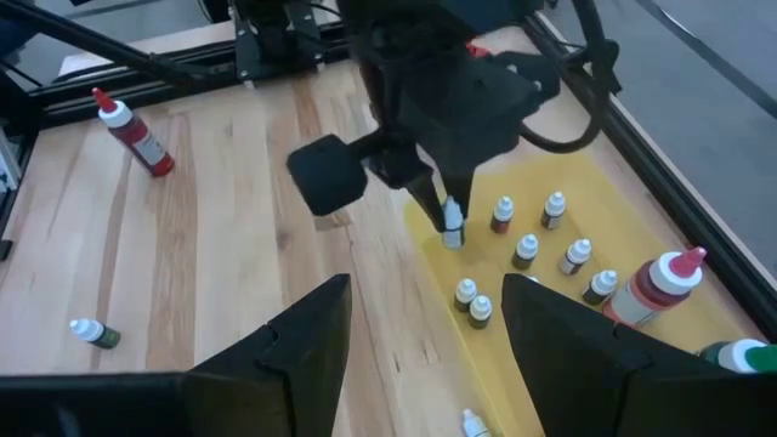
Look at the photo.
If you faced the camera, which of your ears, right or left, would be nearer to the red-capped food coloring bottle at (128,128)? Right.
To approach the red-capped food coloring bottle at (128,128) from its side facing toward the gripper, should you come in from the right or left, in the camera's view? Right.
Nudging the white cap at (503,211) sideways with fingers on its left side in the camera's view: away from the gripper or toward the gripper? Away from the gripper.
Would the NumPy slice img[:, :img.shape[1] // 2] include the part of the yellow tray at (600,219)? No.
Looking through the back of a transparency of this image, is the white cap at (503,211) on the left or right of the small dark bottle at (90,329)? Left.
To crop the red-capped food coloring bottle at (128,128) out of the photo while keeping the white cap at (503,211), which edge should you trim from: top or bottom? Top.
